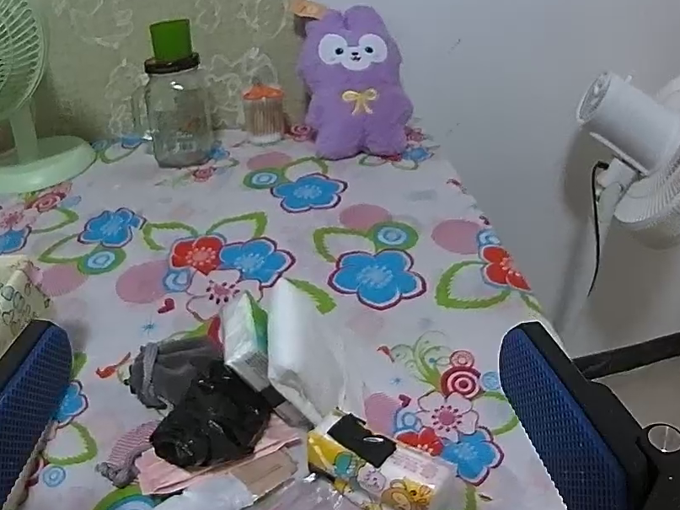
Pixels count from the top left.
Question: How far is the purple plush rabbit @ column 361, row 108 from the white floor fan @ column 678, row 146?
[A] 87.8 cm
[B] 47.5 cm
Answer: B

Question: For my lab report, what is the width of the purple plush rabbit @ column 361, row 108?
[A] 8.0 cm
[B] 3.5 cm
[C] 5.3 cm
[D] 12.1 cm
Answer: D

